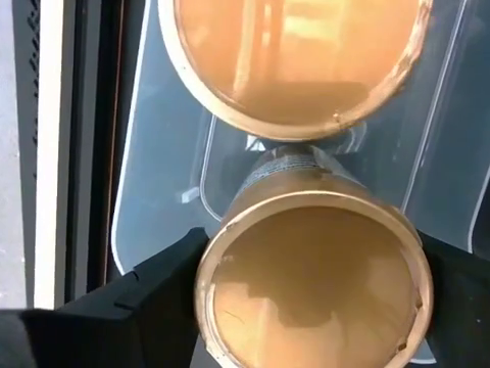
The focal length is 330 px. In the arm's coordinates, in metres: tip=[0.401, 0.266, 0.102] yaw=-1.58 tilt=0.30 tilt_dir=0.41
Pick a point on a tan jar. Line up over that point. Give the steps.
Tan jar: pixel (312, 276)
Going straight down, the gripper lands at: (303, 244)
Offset right in the image ≈ 0.004 m
Offset up in the image ≈ 0.000 m
Image right, in the arm's axes = (cos(yaw), sin(yaw)) = (cos(-1.58), sin(-1.58)) = (-0.009, -1.000)
Image up, in the arm's axes = (-sin(yaw), cos(yaw)) = (1.000, -0.009)
Move = offset right × image right + offset up × image up = 0.004 × (-0.009, -1.000) + 0.000 × (1.000, -0.009) = (0.000, -0.004) m
New position = tip + move = (0.401, 0.266) + (0.000, -0.004) = (0.401, 0.262) m
Length of the move = √(0.000² + (-0.004)²) = 0.004 m
Lined up before moving (within 0.02 m)? 0.004 < 0.02, so yes
